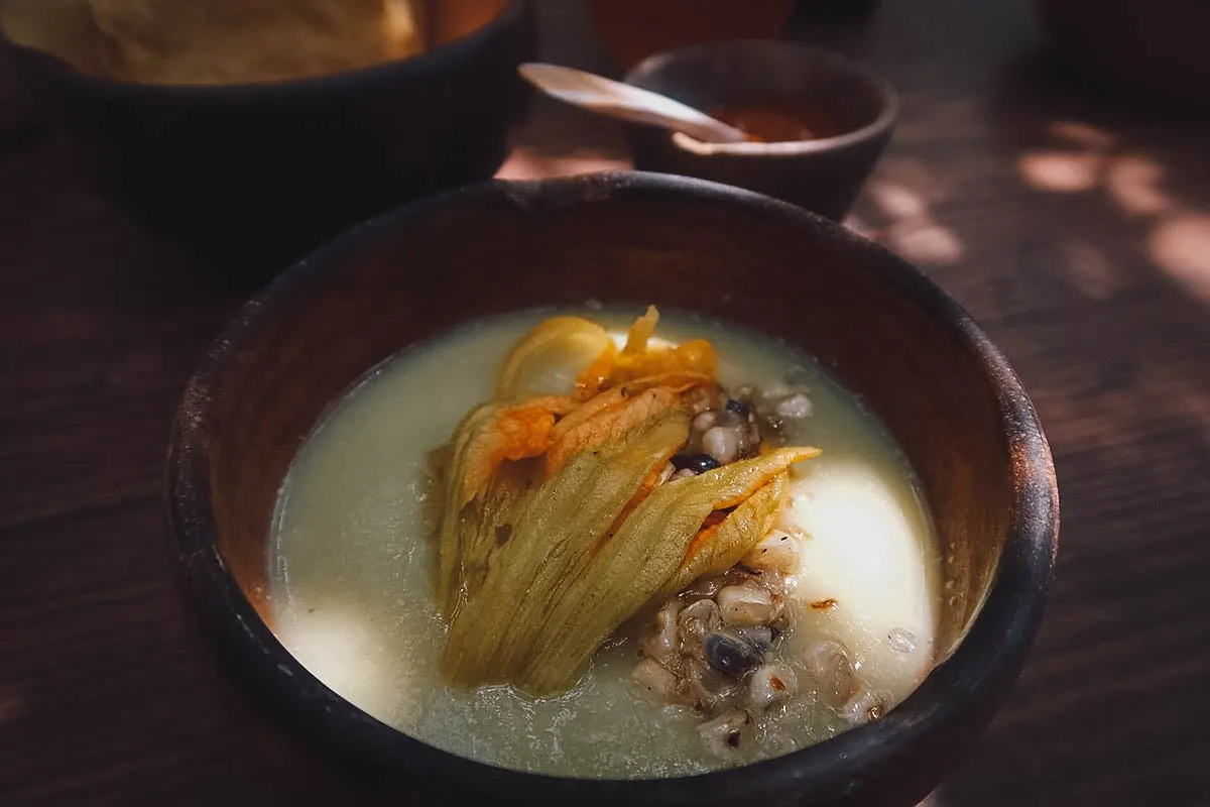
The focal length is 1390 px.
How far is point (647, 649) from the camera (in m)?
0.27
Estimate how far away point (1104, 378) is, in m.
0.36
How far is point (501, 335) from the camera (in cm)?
33.6
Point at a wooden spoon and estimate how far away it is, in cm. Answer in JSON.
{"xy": [625, 103], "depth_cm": 36.9}
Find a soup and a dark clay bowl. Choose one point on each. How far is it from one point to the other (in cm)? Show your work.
Soup: pixel (690, 629), depth ~ 26.6 cm
Dark clay bowl: pixel (778, 91), depth ~ 41.4 cm
Gap in the image plane ~ 14.1 cm
Depth gap = 41.4 - 26.6 = 14.8 cm
Total distance = sqrt(gap in the image plane**2 + depth gap**2) = sqrt(14.1**2 + 14.8**2) = 20.4 cm
